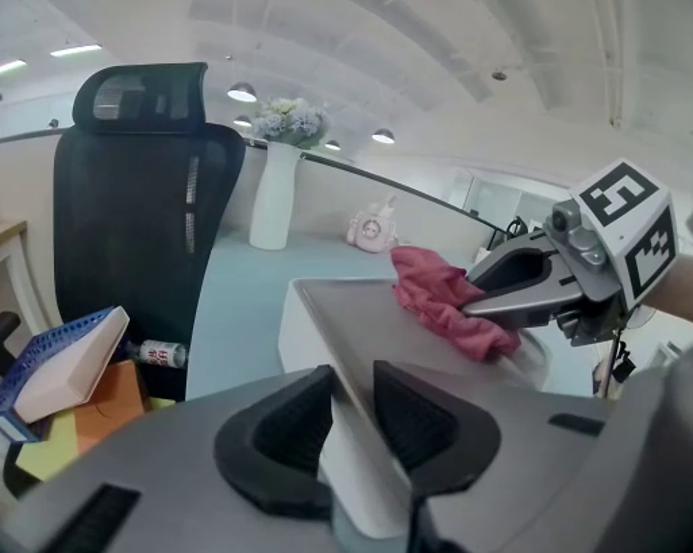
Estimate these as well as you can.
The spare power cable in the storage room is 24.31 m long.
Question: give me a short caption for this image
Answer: Gripper holding a red cloth over a tabletop

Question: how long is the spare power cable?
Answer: 24.31 m

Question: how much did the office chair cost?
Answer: can't tell from a photo

Question: Distance from camera to point (235,194) minus distance to point (289,119): what is it?
Answer: 181 mm.

Question: What is the distance between the camera and the white vase at (272,201)?
Answer: 415 mm.

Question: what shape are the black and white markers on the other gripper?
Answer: square

Question: What's the straight distance from the white vase at (272,201) over to point (289,119)?
Answer: 176 mm.

